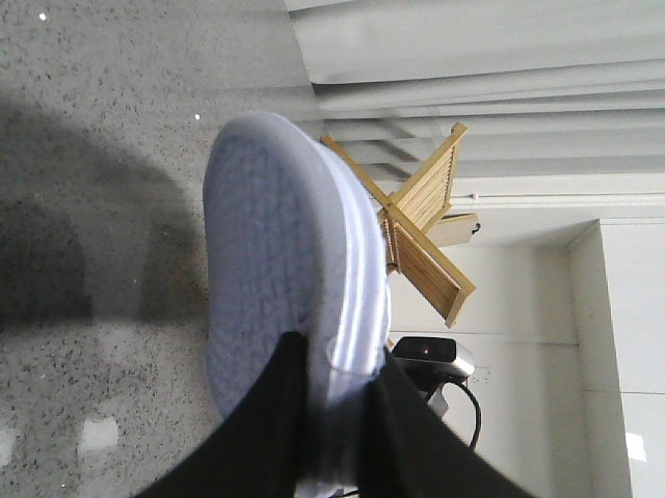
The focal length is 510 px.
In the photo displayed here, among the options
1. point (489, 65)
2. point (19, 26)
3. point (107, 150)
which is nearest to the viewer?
point (19, 26)

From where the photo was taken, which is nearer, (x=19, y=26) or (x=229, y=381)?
(x=229, y=381)

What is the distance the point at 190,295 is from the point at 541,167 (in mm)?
1073

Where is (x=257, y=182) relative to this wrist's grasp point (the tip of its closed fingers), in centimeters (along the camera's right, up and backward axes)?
(-2.2, 4.7, -3.4)

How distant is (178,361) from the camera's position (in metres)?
0.384

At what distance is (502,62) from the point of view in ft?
2.749

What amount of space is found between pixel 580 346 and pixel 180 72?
1.684m

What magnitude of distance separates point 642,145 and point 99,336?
3.940 feet

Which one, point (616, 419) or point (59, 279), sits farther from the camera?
point (616, 419)

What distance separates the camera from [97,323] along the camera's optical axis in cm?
28.5

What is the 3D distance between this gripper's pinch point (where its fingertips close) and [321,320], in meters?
0.027

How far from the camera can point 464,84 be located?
3.041 ft

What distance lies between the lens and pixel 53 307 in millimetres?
252

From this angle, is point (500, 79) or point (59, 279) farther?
point (500, 79)

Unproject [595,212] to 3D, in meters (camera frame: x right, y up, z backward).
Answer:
(0.754, 0.046, -1.483)

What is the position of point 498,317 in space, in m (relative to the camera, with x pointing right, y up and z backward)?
(0.586, -0.319, -1.827)

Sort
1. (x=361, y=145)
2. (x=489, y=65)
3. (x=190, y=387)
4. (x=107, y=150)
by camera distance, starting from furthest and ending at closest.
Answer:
(x=361, y=145), (x=489, y=65), (x=190, y=387), (x=107, y=150)

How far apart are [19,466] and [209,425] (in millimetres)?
225

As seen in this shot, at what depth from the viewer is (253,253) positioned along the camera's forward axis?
16.4 centimetres

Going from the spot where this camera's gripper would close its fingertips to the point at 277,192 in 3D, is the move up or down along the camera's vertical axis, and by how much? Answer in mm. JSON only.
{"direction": "up", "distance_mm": 43}

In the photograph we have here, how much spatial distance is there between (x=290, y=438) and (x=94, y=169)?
0.821 feet

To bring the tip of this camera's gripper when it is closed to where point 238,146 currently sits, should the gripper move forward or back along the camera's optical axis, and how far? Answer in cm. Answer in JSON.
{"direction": "forward", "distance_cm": 3.9}

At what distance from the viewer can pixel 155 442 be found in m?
0.351

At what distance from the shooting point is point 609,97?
972 millimetres

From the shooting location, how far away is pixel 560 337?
1.762 m

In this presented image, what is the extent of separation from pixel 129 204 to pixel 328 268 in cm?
25.3

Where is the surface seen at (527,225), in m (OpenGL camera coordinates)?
(0.611, 0.008, -1.619)
